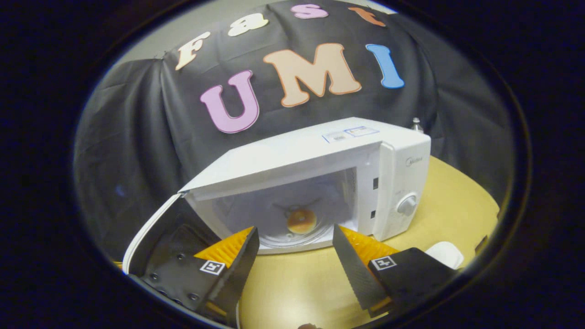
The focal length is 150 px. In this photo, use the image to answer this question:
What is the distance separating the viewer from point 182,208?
18.5cm

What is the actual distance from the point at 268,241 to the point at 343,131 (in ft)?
1.076

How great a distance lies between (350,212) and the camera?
29.6 cm

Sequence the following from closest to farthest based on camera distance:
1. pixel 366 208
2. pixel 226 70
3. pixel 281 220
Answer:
pixel 366 208, pixel 281 220, pixel 226 70

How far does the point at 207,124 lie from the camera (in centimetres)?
61.1

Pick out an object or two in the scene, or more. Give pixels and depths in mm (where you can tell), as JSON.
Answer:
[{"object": "control knob", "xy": [406, 204], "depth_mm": 175}, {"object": "white oval dish", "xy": [443, 253]}, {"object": "round golden bun", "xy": [301, 221], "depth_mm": 324}, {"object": "white microwave", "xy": [320, 151], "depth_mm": 195}]

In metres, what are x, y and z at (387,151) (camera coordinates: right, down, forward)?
(0.124, -0.026, 0.160)

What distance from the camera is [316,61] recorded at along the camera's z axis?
43.8 centimetres

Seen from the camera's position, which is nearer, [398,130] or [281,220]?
[398,130]

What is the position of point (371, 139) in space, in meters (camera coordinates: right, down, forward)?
(0.114, -0.048, 0.182)

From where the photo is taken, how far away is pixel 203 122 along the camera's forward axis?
603mm

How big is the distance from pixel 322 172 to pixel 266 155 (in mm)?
114

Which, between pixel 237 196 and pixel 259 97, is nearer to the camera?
pixel 237 196

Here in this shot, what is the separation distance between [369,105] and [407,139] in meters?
0.503

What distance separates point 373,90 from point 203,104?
82.0cm

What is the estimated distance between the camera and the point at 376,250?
0.081m

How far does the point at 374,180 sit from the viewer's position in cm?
19.9

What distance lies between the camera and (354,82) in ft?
1.564
